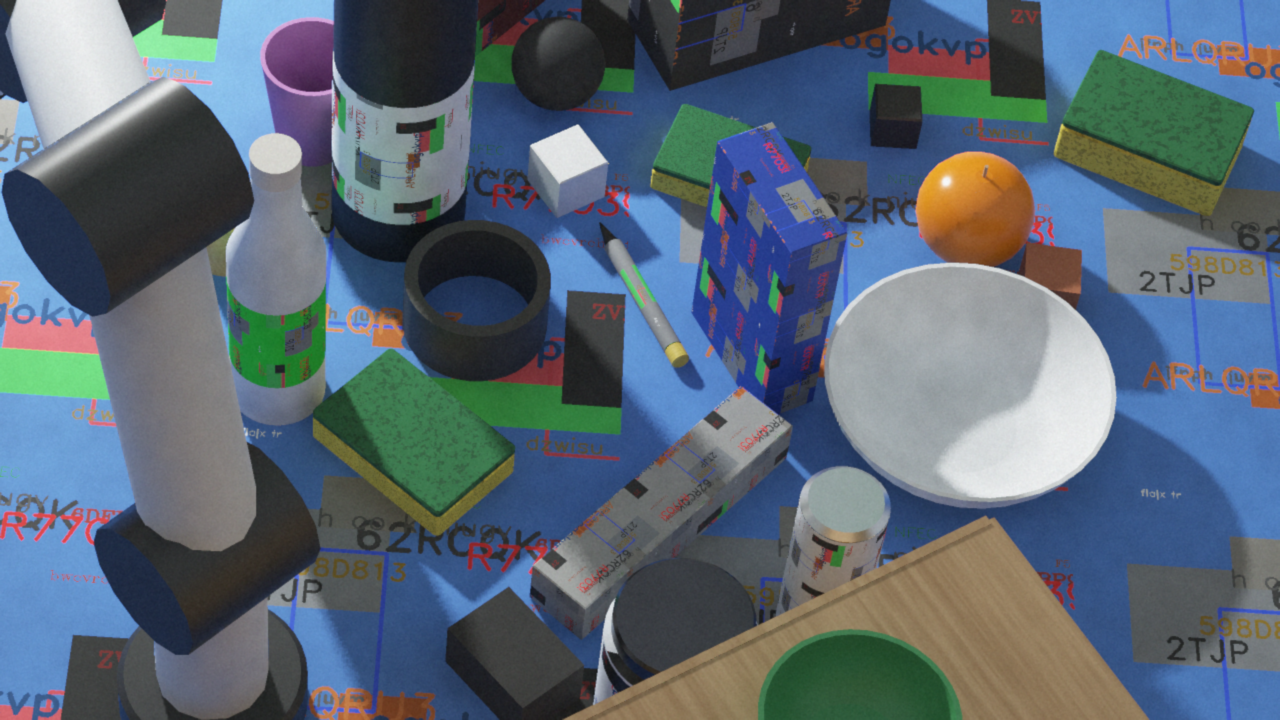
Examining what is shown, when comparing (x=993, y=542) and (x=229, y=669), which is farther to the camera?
(x=229, y=669)

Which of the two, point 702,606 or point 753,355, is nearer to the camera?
point 702,606

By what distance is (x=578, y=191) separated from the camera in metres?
2.246

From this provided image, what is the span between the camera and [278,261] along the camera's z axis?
2018 mm

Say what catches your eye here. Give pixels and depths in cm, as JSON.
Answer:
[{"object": "bowl", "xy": [969, 384], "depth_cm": 219.8}, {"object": "sponge", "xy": [1153, 132], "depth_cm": 229.0}]

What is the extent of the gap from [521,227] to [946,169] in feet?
0.922

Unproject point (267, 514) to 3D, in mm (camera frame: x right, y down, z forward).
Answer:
(-203, 84, 1859)

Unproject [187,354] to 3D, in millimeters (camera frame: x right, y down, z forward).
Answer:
(-230, -3, 1739)

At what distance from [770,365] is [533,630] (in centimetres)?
23.5

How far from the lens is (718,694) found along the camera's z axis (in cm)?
168.7

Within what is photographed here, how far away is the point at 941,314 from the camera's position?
220.5 cm

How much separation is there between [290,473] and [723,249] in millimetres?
303

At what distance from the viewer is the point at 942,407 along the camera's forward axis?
7.170 feet

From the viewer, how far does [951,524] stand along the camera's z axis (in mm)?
2138

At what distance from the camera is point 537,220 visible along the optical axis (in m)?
2.254

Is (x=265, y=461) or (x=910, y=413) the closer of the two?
(x=265, y=461)

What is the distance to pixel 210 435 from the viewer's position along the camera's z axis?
5.857 ft

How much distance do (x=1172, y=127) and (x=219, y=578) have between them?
0.787 meters
